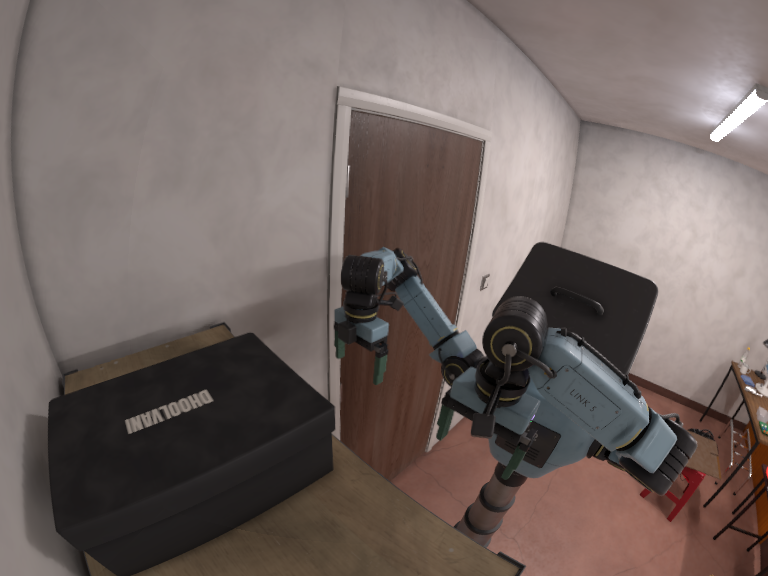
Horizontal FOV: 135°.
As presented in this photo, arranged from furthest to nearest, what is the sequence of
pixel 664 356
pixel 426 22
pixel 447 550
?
pixel 664 356 > pixel 426 22 > pixel 447 550

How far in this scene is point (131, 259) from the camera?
0.513m

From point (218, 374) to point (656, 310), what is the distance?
12.271 feet

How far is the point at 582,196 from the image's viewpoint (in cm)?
288.8

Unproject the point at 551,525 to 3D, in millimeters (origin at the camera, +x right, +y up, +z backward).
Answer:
(1054, -1494, -1480)

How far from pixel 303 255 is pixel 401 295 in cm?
28.0

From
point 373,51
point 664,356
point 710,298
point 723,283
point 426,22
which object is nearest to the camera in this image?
point 373,51

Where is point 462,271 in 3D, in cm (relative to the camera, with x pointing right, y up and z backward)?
(38.4, 8.1, -156.4)

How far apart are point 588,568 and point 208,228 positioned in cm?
243.6

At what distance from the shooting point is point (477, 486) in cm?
182.3

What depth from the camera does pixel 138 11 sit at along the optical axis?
0.324 metres

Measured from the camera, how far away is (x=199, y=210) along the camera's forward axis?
59.6 centimetres

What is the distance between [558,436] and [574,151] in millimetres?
3115

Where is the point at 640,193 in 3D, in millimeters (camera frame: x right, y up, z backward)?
(2539, 935, -2437)

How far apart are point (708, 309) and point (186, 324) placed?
399.0cm

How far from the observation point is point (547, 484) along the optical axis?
179.1 centimetres

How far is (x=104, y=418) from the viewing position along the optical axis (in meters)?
0.242

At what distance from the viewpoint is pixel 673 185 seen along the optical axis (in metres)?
2.163

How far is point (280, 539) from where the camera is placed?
27.1cm

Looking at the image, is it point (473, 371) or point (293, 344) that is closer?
point (473, 371)

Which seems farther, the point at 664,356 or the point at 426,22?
the point at 664,356

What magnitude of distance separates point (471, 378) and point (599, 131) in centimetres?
344.6

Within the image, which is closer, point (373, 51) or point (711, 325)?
point (373, 51)
